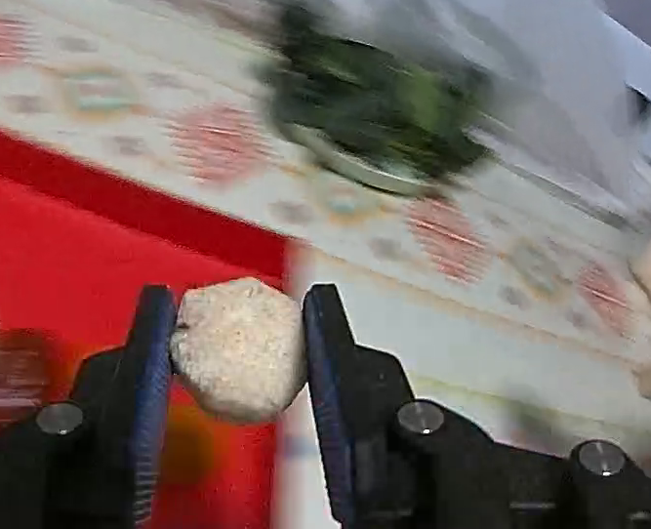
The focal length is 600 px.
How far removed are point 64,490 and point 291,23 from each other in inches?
16.53

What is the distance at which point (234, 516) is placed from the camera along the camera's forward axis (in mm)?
238

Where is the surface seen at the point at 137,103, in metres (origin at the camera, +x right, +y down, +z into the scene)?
(-0.129, -0.108, 0.385)

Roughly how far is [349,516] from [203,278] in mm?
248

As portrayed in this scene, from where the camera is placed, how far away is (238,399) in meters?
0.110

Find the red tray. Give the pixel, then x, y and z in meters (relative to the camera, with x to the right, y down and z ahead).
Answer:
(12,159), at (-0.159, -0.049, 0.272)

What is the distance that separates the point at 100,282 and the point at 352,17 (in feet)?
1.428

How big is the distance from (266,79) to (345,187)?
126 millimetres

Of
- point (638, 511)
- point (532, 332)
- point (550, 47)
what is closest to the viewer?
point (638, 511)

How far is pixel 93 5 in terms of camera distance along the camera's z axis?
0.441 metres

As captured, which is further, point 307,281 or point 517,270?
point 517,270

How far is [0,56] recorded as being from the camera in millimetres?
347

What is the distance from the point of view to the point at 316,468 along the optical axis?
0.275m

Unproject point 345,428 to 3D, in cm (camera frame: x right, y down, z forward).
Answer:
(0.3, 2.4, 8.6)

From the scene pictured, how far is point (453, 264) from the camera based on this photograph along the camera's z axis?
434 mm

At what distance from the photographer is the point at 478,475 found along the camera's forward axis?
7.5 cm

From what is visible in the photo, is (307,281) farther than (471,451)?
Yes

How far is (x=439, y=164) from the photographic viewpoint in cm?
45.4
